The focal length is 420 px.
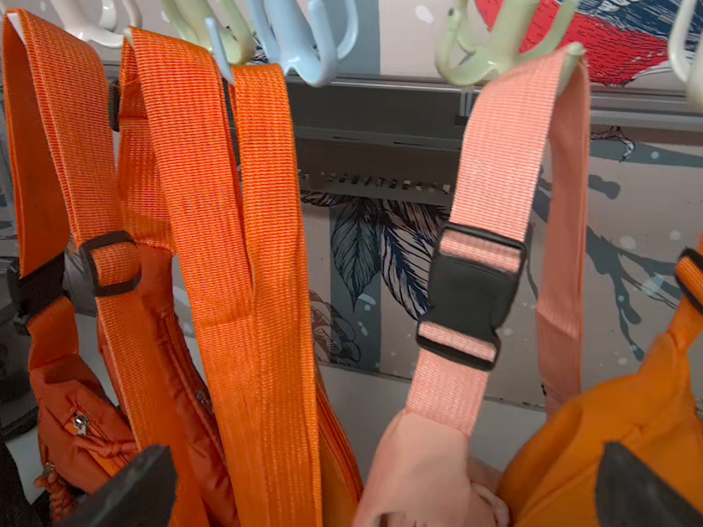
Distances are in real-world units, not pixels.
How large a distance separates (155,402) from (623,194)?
53.1cm

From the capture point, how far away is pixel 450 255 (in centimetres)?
20.1

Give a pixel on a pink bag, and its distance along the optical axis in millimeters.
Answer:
(423, 479), 244 millimeters

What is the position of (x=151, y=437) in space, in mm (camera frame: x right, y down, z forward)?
(-119, 96, 276)

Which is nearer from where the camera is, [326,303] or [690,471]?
[690,471]

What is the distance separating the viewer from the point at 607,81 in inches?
17.79

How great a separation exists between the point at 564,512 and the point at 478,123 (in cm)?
22.1

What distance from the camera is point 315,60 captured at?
0.21 meters

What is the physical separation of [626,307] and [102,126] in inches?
24.20

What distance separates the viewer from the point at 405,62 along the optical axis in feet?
1.70

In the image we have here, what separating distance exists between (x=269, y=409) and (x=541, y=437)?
0.562ft

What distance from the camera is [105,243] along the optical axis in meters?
0.24

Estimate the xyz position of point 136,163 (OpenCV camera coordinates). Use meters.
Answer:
(-0.130, -0.058, 0.266)

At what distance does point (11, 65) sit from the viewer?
0.24 meters

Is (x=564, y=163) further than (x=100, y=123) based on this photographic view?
No

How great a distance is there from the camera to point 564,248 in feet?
0.80

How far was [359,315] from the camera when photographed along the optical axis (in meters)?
0.70
